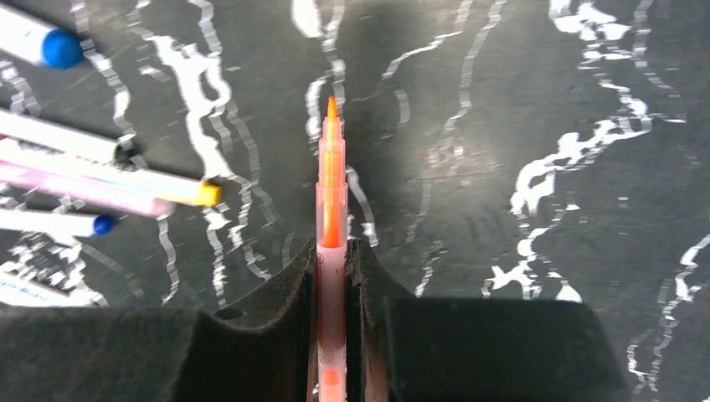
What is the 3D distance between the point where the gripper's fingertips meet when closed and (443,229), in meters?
0.059

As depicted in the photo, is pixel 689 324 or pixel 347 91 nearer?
pixel 347 91

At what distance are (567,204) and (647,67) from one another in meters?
0.063

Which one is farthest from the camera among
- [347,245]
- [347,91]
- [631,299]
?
[631,299]

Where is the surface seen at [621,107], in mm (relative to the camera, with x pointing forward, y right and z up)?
(149, 110, 40)

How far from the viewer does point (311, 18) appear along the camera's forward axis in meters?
0.142

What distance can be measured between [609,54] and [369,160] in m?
0.104

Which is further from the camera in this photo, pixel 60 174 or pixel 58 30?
pixel 60 174

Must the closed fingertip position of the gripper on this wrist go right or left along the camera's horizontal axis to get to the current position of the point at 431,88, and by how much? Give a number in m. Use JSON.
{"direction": "right", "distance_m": 0.040}

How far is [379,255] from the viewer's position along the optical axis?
0.611 feet

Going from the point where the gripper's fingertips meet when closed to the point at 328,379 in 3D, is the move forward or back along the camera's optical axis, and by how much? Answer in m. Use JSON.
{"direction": "back", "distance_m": 0.024}

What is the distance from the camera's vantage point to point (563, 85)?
0.480 feet

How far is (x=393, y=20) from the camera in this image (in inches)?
5.53

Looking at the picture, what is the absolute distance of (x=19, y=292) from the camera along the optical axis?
0.668ft

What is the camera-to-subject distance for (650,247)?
17.5 cm

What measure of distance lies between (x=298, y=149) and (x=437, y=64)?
6.9 cm

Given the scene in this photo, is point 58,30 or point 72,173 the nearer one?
point 58,30

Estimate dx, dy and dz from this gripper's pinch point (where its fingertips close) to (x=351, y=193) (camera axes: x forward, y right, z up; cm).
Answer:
(2.3, 0.6, 2.3)

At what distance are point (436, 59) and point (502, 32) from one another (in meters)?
0.027

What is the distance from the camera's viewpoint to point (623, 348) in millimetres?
203

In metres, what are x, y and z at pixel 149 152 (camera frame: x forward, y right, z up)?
(0.170, -0.097, 0.024)

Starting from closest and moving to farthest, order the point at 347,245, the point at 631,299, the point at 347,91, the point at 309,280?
the point at 309,280, the point at 347,245, the point at 347,91, the point at 631,299

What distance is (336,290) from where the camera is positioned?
124mm

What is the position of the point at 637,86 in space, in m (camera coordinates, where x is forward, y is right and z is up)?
(0.145, 0.114, 0.048)

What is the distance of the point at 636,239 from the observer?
0.569ft

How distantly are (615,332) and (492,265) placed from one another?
8.4cm

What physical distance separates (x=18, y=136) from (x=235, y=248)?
0.108 metres
